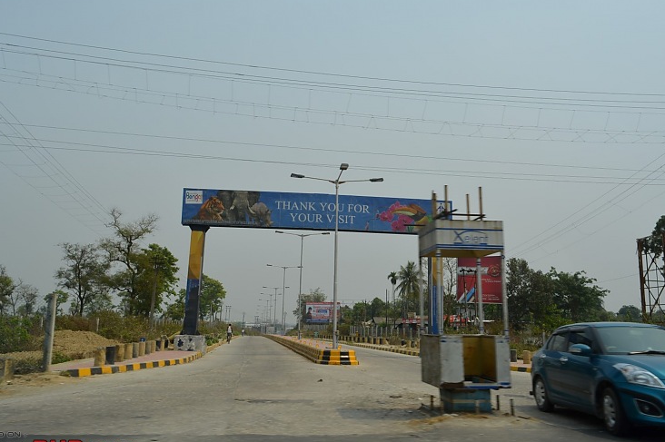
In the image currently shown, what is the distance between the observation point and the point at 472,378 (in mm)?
9688

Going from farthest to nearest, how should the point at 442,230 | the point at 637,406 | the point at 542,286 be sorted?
the point at 542,286
the point at 442,230
the point at 637,406

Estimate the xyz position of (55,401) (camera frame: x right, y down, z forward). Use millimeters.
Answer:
(-5122, 3348, 9835)

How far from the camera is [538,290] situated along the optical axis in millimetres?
60588

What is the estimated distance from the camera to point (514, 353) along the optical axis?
25380mm

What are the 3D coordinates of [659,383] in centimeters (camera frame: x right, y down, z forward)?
(387, 193, 637)

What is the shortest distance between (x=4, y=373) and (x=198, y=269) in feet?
67.7

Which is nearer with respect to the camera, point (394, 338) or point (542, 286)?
point (394, 338)

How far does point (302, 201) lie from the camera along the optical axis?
3374 cm

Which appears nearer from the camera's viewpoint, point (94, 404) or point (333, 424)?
point (333, 424)

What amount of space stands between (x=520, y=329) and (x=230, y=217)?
37.9 m

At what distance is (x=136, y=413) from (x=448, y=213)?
244 inches

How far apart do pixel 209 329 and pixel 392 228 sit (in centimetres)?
3678

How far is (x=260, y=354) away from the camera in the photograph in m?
32.2

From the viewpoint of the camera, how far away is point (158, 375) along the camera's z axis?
16538 mm

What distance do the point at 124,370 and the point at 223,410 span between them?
1010cm

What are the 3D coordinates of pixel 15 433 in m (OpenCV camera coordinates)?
(-3.99, 2.68, 6.68)

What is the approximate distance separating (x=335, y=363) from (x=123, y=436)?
16677 millimetres

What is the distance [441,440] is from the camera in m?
6.62

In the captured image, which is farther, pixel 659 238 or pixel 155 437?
pixel 659 238

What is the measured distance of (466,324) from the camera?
39.2 metres

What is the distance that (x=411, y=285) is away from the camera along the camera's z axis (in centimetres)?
7803

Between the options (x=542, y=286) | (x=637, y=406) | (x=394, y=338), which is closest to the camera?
(x=637, y=406)
